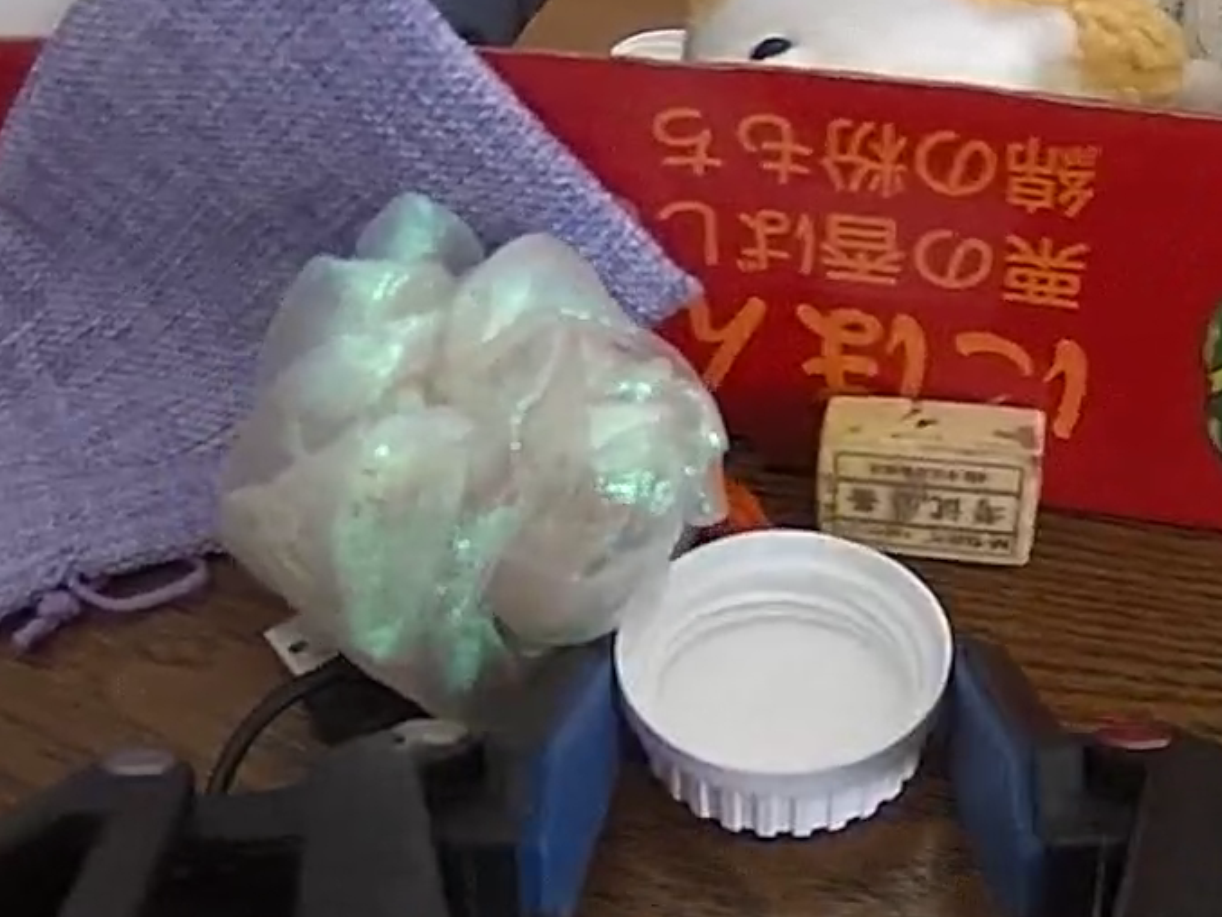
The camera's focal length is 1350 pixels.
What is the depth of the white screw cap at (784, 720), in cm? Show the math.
True span ≈ 3.3 cm
Endpoints: (784, 529), (784, 836)
Span in pixels = 836 - 529 = 307 px
Distance from the camera = focal length * true span / span in pixels = 1350 * 3.3 / 307 = 14.5 cm
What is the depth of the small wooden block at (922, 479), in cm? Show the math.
True span ≈ 3.2 cm
Endpoints: (817, 471), (1040, 490)
Span in pixels = sqrt((1040 - 817)^2 + (490 - 471)^2) = 224 px
Distance from the camera = focal length * true span / span in pixels = 1350 * 3.2 / 224 = 19.3 cm
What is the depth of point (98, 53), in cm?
18.2
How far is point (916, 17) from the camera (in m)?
0.205
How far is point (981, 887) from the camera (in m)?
0.152
